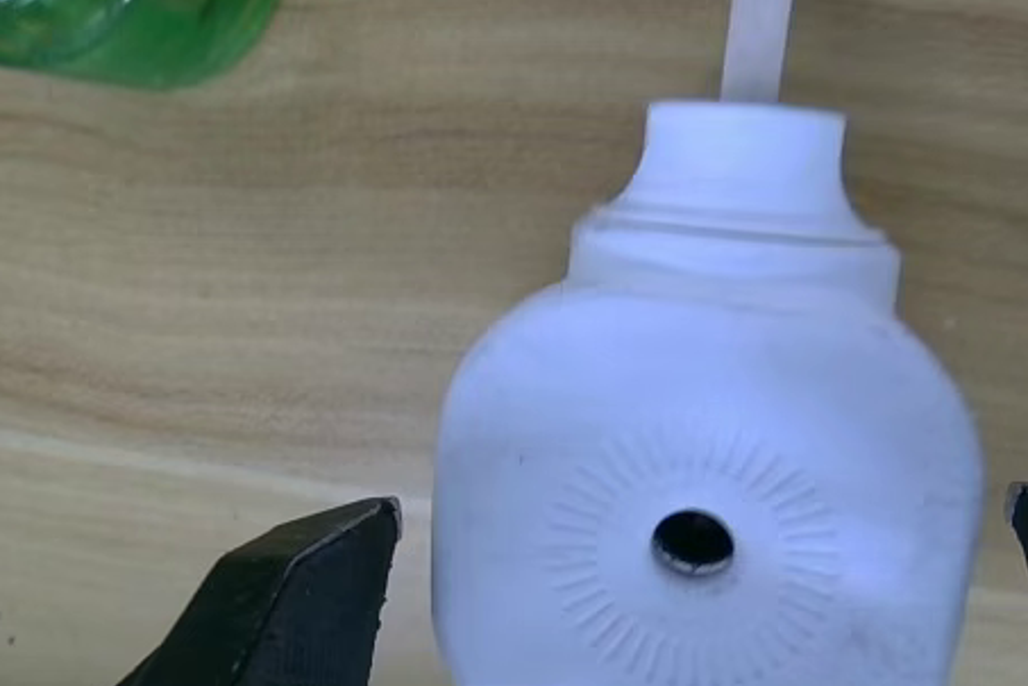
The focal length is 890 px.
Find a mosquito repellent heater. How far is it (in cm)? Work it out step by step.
Position in the image: (706, 544)
Opposite edges: (491, 331), (968, 412)
Size in the image = √((968 − 491)² + (412 − 331)²) = 484 px
Real size ≈ 4.8 cm
Depth = focal length × real size / size in the image = 890 × 4.8 / 484 = 8.8 cm
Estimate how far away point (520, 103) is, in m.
0.12
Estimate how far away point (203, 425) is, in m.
0.14
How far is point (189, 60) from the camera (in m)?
0.11
